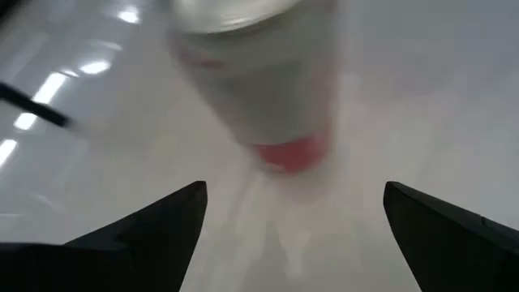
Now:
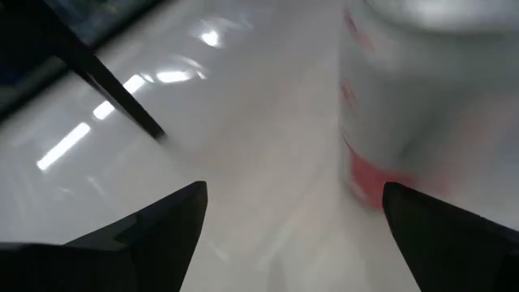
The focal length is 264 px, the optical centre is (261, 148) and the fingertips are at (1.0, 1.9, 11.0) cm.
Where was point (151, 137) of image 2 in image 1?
[59, 127]
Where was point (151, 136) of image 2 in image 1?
[58, 126]
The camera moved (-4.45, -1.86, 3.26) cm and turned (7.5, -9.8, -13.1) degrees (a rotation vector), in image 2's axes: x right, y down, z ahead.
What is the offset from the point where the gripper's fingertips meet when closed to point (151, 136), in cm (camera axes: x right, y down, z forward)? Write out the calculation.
Same point in image 1: (58, 126)
Lens distortion: too large to triangulate
Depth: about 24.8 cm
Right of the camera: about -10.5 cm
Down from the camera: about -1.1 cm
From the fingertips = (right, down, depth) - fingertips = (-10.5, -1.1, 24.8) - (1.0, 1.9, 11.0) = (-11.5, -3.0, 13.8) cm
Is that point where the fingertips would close? no
